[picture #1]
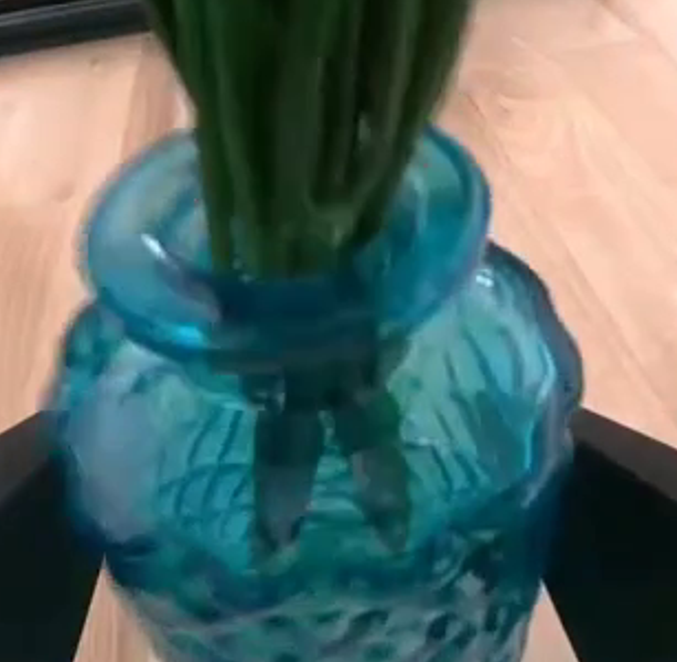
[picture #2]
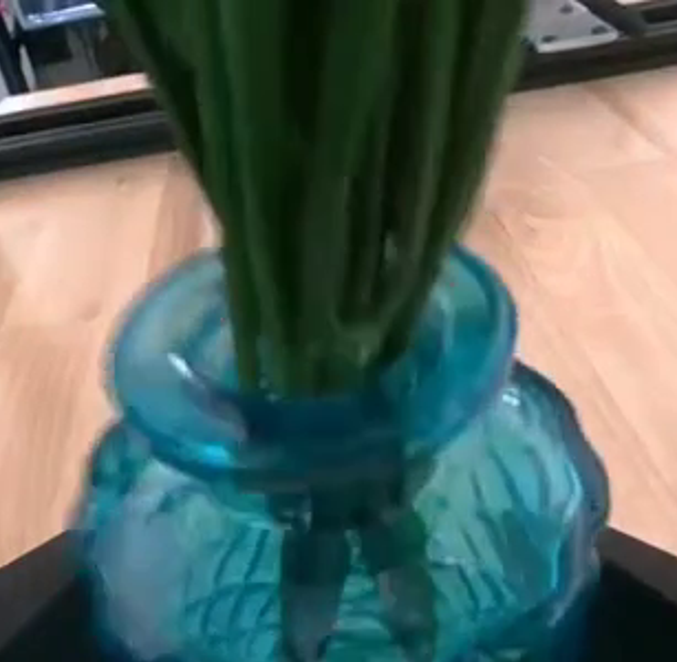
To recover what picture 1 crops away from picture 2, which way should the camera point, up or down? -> Up.
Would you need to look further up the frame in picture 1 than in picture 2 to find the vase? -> Yes.
